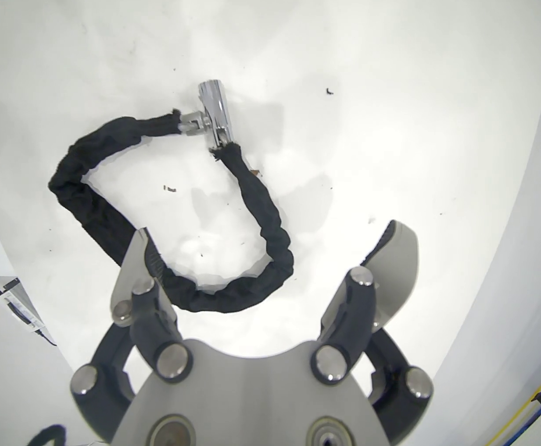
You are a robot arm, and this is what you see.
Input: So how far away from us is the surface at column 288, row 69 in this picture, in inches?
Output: 6.5 inches
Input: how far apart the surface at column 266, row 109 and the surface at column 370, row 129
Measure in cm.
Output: 9.5 centimeters
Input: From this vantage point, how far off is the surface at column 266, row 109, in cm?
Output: 17.6 centimeters
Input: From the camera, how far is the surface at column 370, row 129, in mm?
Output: 190 millimeters
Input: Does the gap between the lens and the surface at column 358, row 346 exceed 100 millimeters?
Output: no
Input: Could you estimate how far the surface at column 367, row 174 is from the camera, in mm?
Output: 208 millimeters
